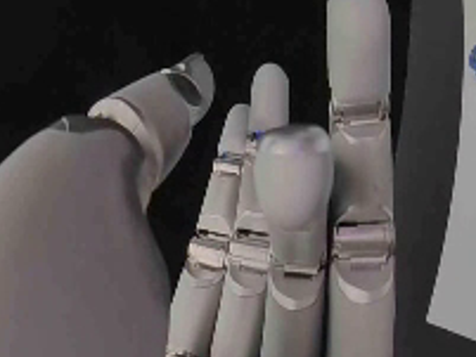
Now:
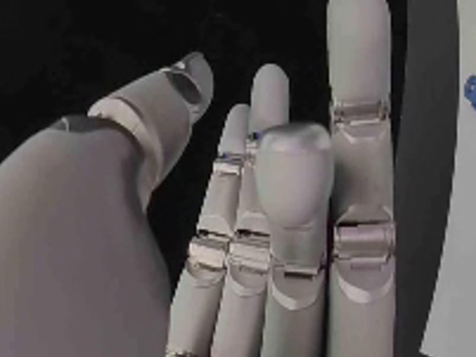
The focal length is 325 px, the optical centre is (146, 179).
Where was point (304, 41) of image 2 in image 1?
[306, 14]
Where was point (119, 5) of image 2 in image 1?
out of view
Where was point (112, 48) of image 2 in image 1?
[113, 24]
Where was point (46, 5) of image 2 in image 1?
out of view
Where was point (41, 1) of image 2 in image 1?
out of view
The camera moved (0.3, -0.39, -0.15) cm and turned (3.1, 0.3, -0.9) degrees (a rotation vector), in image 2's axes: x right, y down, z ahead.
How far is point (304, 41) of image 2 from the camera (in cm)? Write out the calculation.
Same point in image 1: (306, 14)
Lens distortion: too large to triangulate
Depth by eye ≈ 55.6 cm
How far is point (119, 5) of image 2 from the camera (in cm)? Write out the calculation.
Same point in image 1: out of view, so can't triangulate
Depth by eye ≈ 66.3 cm
